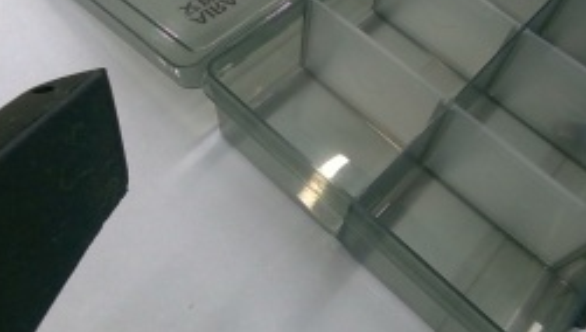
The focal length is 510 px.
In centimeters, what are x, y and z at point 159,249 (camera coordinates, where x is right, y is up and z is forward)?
(-4.4, -2.8, 17.9)

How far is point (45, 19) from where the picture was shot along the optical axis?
0.727 ft

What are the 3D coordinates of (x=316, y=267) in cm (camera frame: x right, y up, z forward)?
(0.9, -3.5, 17.8)

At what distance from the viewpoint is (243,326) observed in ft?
0.553

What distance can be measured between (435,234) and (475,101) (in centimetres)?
6.4

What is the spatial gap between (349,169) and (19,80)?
134mm

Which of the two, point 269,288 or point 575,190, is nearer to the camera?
point 269,288

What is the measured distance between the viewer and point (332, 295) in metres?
0.174

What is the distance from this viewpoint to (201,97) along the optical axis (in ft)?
0.681

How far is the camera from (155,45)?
216 mm

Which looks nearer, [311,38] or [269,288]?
[269,288]

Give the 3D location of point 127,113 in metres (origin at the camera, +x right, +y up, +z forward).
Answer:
(-0.064, 0.021, 0.203)

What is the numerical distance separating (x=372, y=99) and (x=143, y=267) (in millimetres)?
101

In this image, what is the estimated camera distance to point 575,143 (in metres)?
0.194

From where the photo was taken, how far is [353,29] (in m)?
0.173

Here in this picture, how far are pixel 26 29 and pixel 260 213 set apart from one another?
0.422 ft

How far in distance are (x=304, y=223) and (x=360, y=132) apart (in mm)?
45

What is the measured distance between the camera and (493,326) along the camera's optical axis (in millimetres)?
130

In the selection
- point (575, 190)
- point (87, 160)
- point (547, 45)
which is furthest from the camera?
point (575, 190)

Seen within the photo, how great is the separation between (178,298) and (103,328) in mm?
23

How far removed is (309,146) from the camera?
0.650 ft

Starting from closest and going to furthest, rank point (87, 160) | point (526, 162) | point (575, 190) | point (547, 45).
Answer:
point (87, 160), point (526, 162), point (547, 45), point (575, 190)

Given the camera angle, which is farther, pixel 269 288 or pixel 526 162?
pixel 269 288
